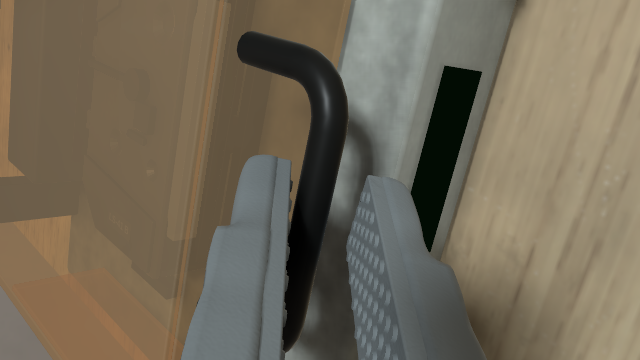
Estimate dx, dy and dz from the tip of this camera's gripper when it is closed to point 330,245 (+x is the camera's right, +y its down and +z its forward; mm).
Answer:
(4, 21, 17)

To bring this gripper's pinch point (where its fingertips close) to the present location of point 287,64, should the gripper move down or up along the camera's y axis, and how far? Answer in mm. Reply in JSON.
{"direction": "up", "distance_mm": 23}

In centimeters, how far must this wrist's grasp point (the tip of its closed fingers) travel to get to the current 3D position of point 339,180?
1.5

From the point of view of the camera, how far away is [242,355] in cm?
7.1

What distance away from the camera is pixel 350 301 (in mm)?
160

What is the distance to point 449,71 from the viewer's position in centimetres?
14.8

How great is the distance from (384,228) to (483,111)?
0.268ft

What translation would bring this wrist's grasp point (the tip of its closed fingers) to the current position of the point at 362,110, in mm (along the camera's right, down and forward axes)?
(12, -18, 5)

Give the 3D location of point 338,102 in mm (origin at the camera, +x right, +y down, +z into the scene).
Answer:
(4, -16, 110)

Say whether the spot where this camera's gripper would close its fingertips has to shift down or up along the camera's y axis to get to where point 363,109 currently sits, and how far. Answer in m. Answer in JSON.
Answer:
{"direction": "up", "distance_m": 0.018}

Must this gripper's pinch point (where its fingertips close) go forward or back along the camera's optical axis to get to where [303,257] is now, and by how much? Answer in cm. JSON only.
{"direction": "back", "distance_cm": 2.8}

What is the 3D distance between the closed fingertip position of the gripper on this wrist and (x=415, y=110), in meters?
0.031

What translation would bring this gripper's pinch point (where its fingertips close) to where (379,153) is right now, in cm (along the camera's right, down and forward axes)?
(1.7, -0.6, 0.2)

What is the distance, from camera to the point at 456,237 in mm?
190

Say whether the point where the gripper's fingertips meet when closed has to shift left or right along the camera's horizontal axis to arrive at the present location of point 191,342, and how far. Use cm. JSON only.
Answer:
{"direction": "left", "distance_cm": 1.7}

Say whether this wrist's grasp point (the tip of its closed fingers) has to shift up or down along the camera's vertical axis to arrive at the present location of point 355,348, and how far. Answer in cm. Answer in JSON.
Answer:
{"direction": "down", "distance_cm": 5.3}

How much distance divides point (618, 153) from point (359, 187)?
0.244 ft

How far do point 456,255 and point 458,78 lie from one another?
0.068m

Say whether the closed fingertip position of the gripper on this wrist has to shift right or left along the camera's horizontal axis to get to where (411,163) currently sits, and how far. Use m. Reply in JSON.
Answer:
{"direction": "right", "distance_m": 0.026}

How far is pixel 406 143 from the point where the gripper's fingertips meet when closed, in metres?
0.025
